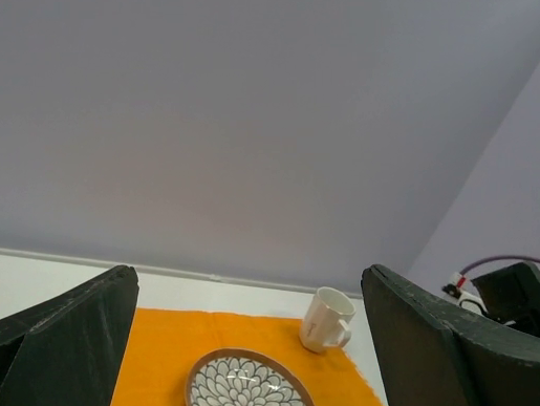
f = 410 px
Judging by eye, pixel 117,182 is 74.7 cm from the camera.
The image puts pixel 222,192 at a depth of 83.0 cm.
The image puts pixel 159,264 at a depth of 86.1 cm.
